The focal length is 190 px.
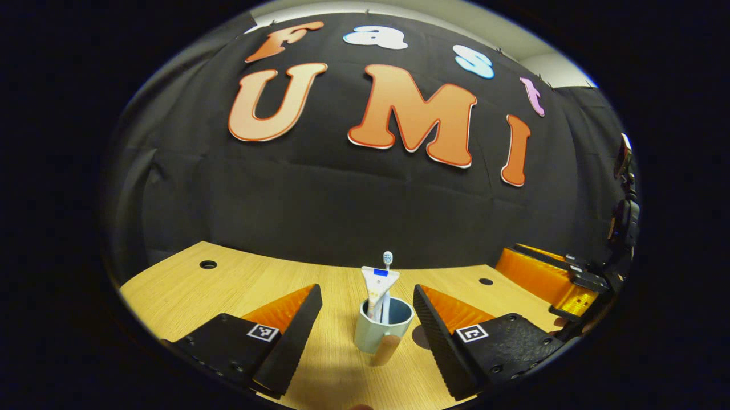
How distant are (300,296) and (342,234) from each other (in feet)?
1.36

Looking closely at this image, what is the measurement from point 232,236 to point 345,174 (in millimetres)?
450

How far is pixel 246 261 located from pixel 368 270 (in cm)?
45.0

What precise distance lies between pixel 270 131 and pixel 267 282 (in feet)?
1.56

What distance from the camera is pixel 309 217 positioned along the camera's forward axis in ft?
1.67

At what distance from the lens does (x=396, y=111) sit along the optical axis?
44.2 centimetres

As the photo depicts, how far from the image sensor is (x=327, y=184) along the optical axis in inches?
19.20

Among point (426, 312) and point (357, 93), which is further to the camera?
point (357, 93)

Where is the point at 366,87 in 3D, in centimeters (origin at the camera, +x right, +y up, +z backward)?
(0.4, 40.5, -42.3)

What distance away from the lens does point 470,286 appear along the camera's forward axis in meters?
0.50

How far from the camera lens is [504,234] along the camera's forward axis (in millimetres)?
583

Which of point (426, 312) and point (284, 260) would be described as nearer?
point (426, 312)

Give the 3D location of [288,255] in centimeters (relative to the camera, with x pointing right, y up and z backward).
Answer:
(-24.8, -17.0, -53.6)

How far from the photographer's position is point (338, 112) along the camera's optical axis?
1.434ft

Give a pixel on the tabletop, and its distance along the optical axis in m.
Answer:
(239, 279), 0.364 m

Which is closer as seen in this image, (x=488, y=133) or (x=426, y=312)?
(x=426, y=312)

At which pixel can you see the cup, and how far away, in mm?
(381,328), 193 mm

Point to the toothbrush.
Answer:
(387, 260)

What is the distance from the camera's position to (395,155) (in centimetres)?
47.8

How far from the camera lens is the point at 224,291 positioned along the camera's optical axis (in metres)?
0.29
